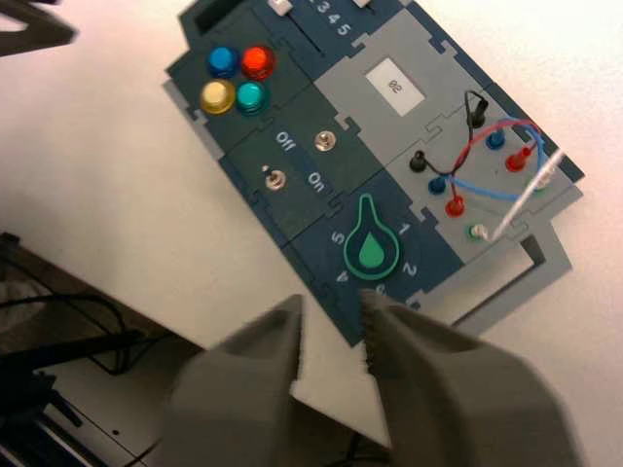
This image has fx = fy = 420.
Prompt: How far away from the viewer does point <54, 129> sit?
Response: Point <54, 129> has a depth from the camera of 20.3 in.

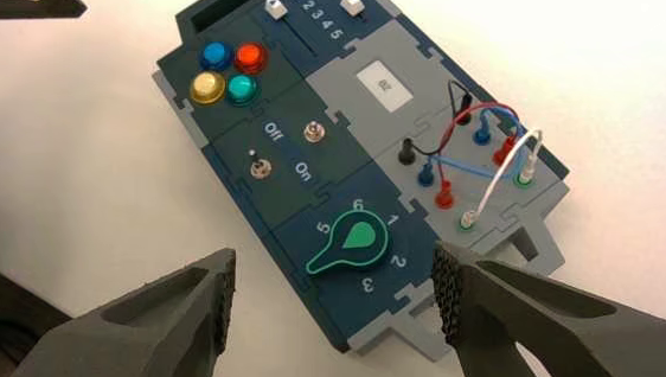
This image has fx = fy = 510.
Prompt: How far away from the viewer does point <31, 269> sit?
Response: Point <31, 269> has a depth from the camera of 19.6 in.

